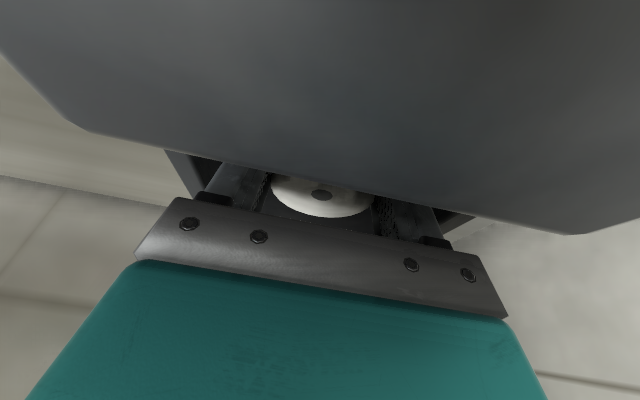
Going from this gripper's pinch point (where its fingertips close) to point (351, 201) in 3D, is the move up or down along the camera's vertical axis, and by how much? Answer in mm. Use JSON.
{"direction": "down", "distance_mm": 33}

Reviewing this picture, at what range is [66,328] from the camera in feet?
0.938

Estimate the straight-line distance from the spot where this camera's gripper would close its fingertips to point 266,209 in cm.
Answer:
6.7

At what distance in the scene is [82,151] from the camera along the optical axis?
265mm

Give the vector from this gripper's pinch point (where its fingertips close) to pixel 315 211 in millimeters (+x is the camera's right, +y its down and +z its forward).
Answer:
(-8, 40, 2)

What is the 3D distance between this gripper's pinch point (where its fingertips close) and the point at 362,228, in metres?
0.072

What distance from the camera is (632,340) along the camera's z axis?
18.3 cm

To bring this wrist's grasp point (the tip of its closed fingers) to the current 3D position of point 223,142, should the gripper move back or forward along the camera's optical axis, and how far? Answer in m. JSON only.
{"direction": "back", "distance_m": 0.097}

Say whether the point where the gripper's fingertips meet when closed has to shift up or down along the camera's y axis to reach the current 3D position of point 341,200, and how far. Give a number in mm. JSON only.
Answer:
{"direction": "down", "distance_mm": 33}

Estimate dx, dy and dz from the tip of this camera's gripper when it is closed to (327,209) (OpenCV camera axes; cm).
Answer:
(-0.1, 3.9, -0.3)

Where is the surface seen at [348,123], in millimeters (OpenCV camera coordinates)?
(5, -14, 43)

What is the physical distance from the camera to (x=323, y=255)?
62 mm

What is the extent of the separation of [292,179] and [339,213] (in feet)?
0.140

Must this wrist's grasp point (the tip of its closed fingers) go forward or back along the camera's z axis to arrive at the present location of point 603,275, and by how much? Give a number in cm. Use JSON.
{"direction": "forward", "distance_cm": 5.7}

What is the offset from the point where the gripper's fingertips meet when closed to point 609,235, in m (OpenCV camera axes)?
(0.252, 0.064, 0.059)

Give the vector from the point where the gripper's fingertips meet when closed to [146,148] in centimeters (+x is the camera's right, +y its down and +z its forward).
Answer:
(-18.7, -2.1, 9.5)

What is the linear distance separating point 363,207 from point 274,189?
53mm

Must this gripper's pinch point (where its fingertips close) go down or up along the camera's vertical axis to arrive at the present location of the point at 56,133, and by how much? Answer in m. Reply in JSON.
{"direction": "up", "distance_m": 0.036}

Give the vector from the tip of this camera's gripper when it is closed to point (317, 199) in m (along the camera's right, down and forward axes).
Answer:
(-0.007, 0.032, -0.013)

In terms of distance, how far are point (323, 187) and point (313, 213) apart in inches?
1.31
